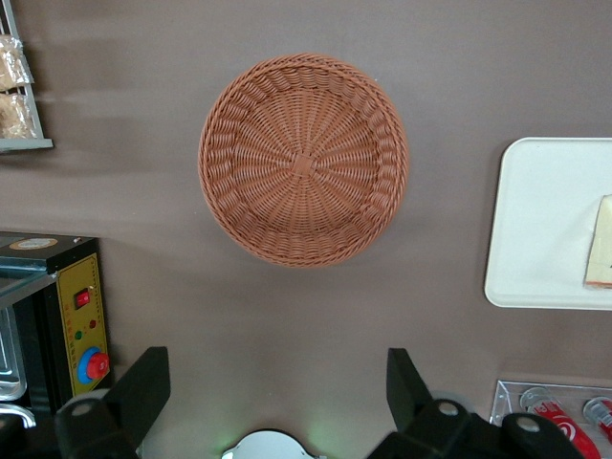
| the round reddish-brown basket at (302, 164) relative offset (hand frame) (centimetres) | right: 0.6, up: 8.9, forward: 41.1 |
